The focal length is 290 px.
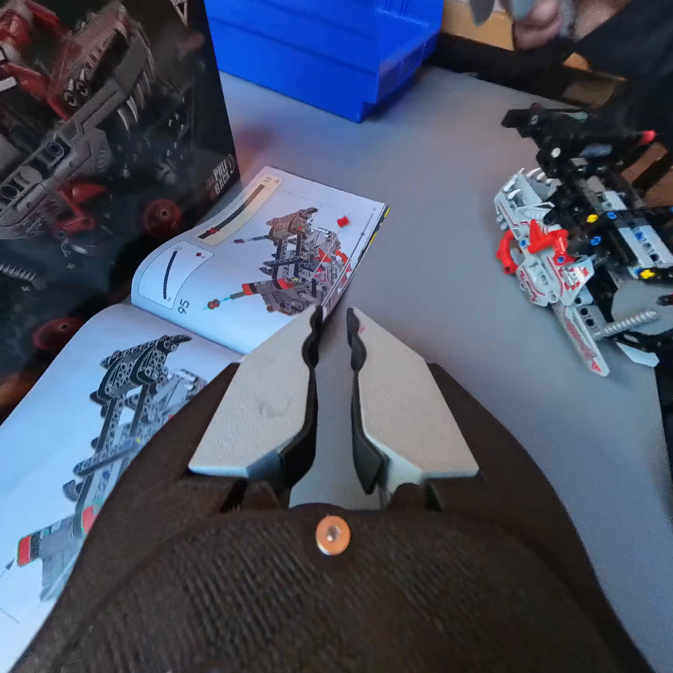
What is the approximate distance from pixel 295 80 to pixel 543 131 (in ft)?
0.938

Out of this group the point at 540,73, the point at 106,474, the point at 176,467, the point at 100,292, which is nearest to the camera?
the point at 176,467

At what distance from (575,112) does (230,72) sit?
15.57 inches

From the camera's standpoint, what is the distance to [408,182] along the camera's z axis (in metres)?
0.296

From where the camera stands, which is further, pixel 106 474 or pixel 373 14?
pixel 373 14

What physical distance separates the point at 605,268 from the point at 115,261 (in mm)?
322

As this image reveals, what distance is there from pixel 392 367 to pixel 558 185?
22.2 centimetres

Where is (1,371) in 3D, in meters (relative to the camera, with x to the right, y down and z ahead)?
(-0.170, 0.018, 0.145)

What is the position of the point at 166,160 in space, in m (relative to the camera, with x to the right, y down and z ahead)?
(-0.113, -0.117, 0.190)

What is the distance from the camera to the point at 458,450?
0.068 m

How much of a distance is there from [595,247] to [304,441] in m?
0.214

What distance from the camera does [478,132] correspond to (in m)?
0.359

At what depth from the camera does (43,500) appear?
136mm

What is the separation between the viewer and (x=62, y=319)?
6.46 inches

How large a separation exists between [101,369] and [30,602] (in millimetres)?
102

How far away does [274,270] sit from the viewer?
0.214m

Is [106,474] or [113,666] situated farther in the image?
[106,474]

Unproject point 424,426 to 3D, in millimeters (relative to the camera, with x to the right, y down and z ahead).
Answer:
(23, 23, 74)

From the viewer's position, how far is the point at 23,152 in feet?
0.402

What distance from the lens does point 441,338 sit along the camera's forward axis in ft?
0.685

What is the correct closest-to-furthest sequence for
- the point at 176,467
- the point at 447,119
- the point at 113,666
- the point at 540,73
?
the point at 113,666 < the point at 176,467 < the point at 447,119 < the point at 540,73

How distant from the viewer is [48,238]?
0.143m

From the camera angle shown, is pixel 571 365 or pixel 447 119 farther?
pixel 447 119
